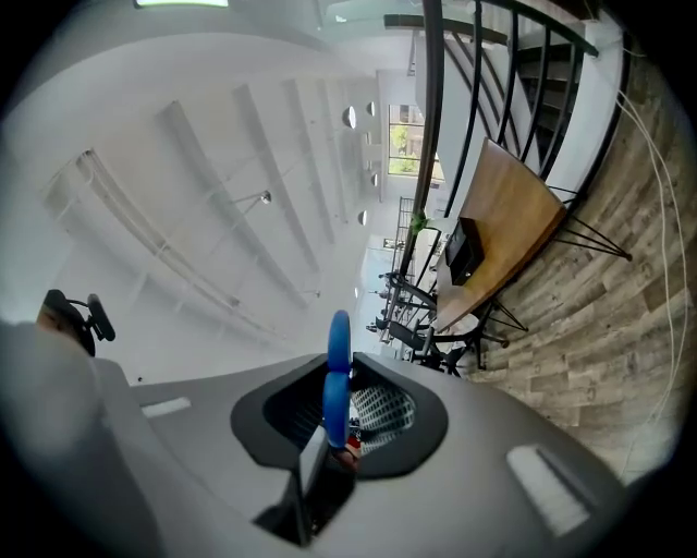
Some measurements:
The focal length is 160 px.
The spot at pixel column 433, row 351 has a depth from the camera of 1.53 m.
The distance between the lens and the spot at pixel column 303, row 243 is 4.96 m.
Relative to the camera, the spot at pixel column 356, row 131 sits at a depth of 5.13 m.
The spot at pixel column 464, row 338 is at a depth of 1.18 m.
A string stretched from the spot at pixel column 393, row 227 to the spot at pixel column 268, row 130 would measure 5.52 m.
Seen from the camera, the spot at pixel column 351, row 235 lies at a depth of 6.60 m.
